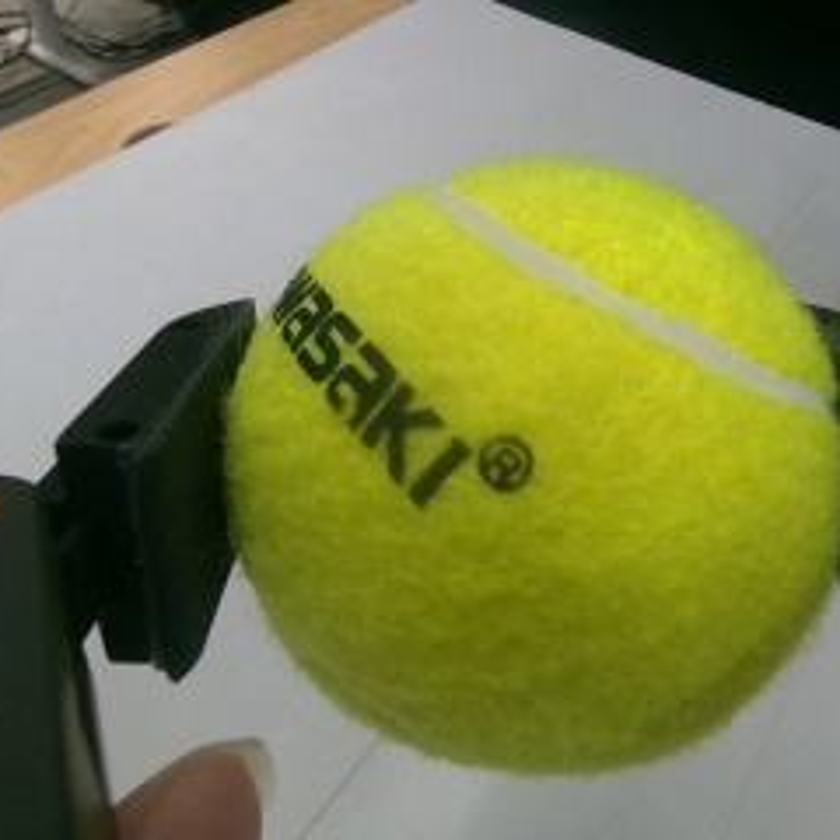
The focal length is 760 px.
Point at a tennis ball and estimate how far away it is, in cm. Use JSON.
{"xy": [540, 481], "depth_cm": 5.3}
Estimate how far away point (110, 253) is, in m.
0.344
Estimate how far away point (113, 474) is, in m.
0.071
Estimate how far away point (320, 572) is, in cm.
6.0
